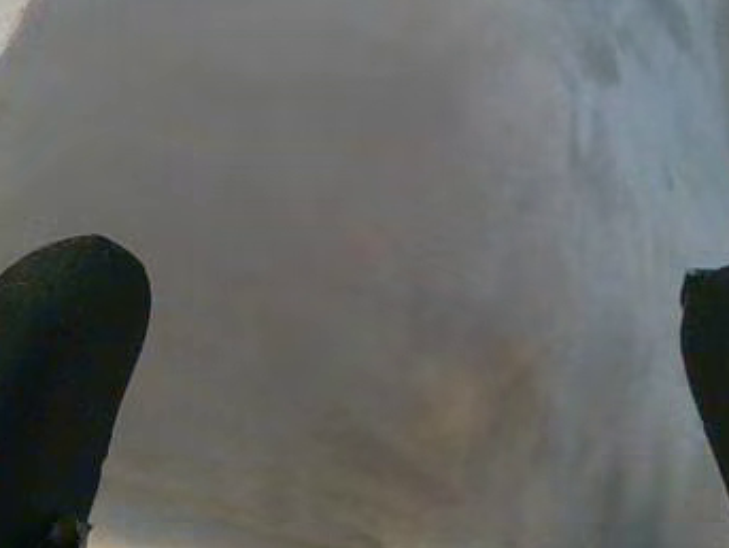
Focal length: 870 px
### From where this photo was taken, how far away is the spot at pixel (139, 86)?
I'd say 0.192 meters.

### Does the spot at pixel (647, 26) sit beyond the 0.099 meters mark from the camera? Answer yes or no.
yes

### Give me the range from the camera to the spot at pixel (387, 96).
It's 0.171 meters away.

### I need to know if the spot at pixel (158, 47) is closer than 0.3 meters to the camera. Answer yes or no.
yes

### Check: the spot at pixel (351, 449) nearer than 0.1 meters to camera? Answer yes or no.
no

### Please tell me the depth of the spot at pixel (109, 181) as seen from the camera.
0.189 meters or so.

